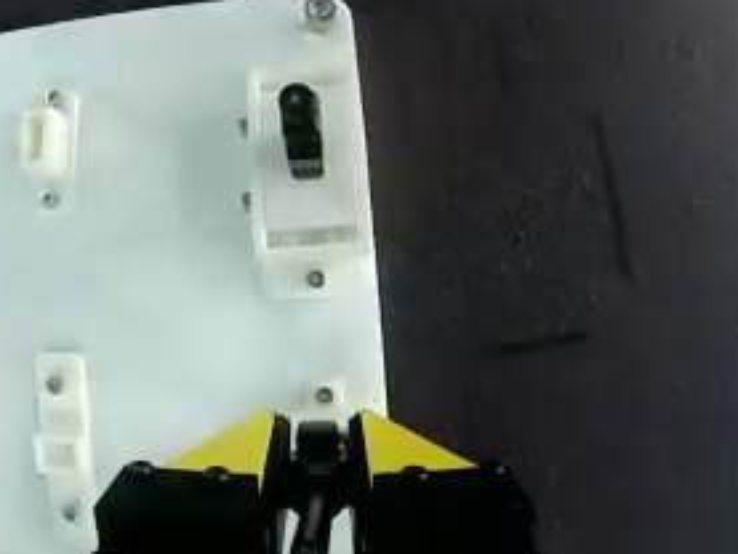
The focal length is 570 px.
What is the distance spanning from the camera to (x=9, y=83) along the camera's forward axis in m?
0.149

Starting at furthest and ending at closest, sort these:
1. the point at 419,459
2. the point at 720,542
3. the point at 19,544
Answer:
the point at 720,542 > the point at 19,544 > the point at 419,459

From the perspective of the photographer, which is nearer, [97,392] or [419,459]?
[419,459]

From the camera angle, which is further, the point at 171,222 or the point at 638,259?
the point at 638,259

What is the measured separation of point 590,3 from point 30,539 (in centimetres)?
26.5

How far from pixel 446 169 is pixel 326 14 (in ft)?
0.194

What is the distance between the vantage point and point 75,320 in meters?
0.148

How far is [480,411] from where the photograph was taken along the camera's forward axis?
16.5 centimetres

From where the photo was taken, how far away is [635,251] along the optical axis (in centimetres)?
17.3

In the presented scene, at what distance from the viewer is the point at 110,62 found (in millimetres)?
153

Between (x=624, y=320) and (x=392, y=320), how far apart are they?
77 millimetres

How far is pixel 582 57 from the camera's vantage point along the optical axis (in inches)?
6.91

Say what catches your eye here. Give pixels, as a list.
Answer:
- small dark plug (313, 520)

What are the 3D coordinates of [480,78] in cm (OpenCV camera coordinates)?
(3.7, -6.3, 17.1)

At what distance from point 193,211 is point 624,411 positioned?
149mm

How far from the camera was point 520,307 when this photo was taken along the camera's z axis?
0.552ft

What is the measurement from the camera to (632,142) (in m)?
0.175

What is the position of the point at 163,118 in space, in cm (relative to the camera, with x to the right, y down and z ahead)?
(-6.0, -4.6, 15.4)
